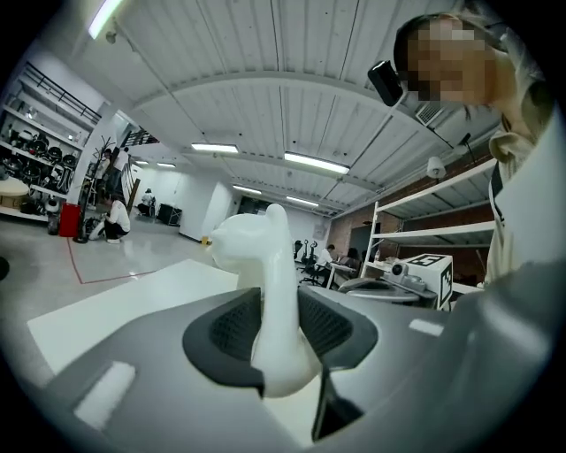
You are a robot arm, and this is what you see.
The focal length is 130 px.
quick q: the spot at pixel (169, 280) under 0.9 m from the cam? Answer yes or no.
Yes.
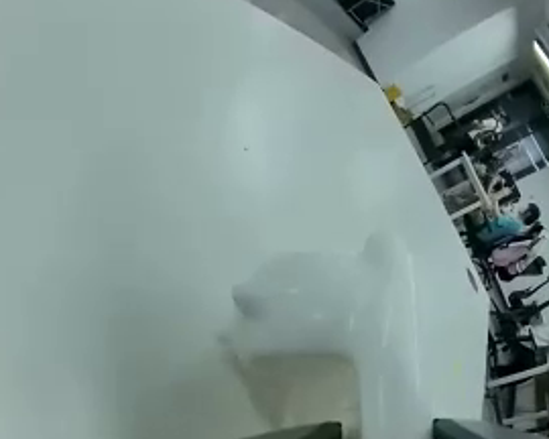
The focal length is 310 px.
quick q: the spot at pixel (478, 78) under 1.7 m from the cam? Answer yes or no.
No.
